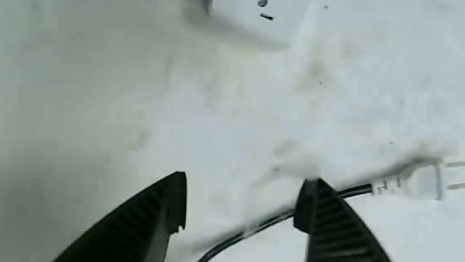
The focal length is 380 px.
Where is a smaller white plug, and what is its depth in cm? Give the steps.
Pixel: (432, 179)
Endpoints: (421, 162), (421, 197)
Size in the image = 197 - 162 = 35 px
Physical size ~ 2.0 cm
Depth = focal length * physical size / size in the image = 380 * 2.0 / 35 = 21.7 cm
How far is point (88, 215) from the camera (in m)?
0.208
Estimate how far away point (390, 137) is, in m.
0.211
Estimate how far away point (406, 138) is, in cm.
21.1
